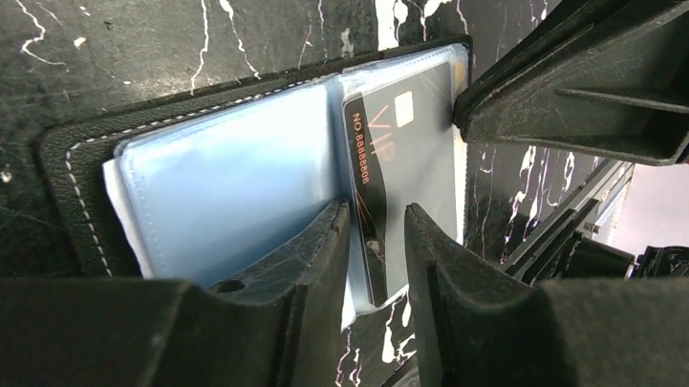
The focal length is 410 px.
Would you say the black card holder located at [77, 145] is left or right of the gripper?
left
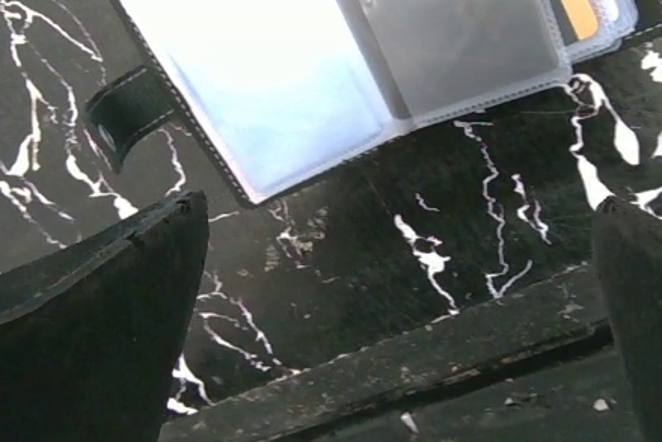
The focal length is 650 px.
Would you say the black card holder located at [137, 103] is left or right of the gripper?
left
